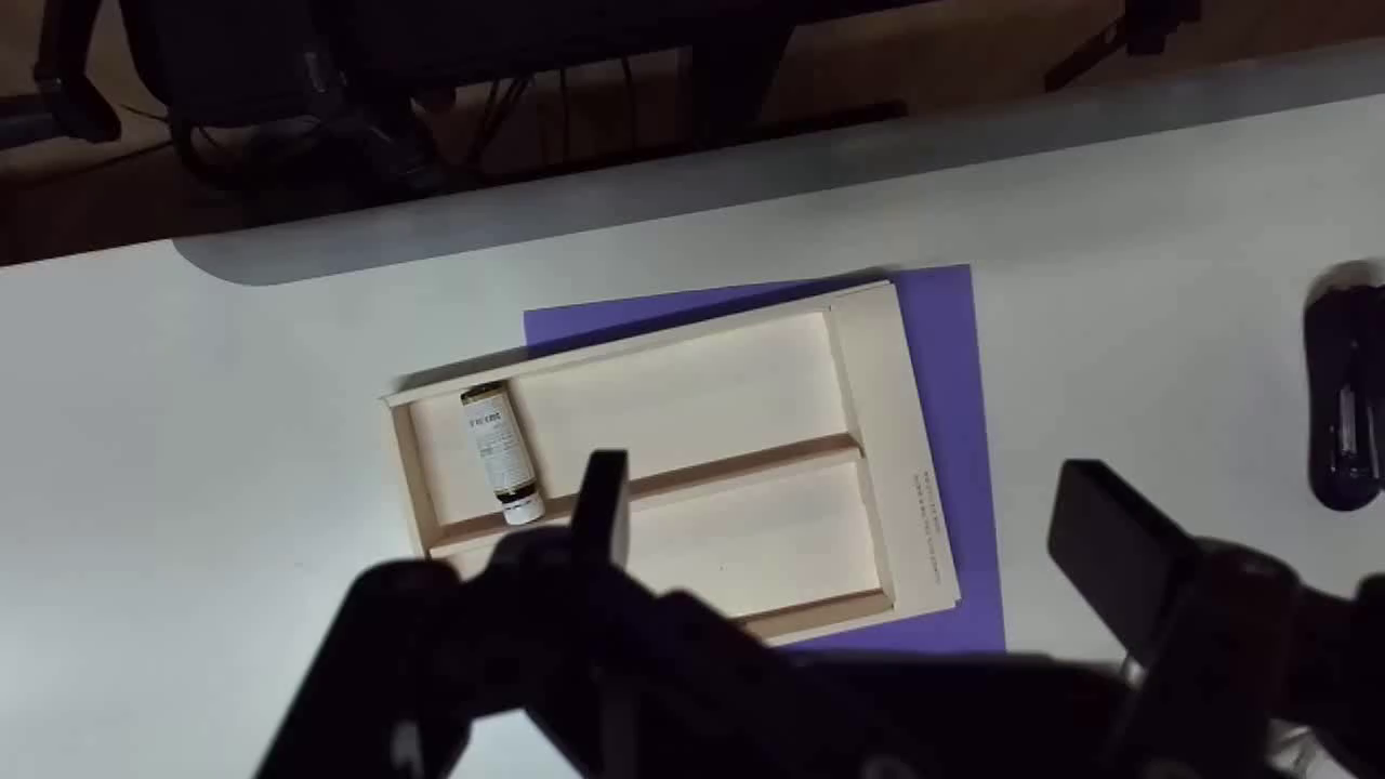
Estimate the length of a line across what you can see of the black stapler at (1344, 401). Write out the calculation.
Actual size ≈ 13.5 cm
Edge pixels: (1344, 287), (1344, 511)
Apparent size = 511 - 287 = 224 px
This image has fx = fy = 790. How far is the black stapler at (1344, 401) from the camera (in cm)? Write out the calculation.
Distance = focal length × actual size / apparent size = 790 × 13.5 / 224 = 47.6 cm
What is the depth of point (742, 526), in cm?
46.9
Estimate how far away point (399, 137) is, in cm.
46.8
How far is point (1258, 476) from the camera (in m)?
0.485
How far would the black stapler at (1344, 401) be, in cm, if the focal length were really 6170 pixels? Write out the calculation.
Distance = focal length × actual size / apparent size = 6170 × 13.5 / 224 = 371.9 cm
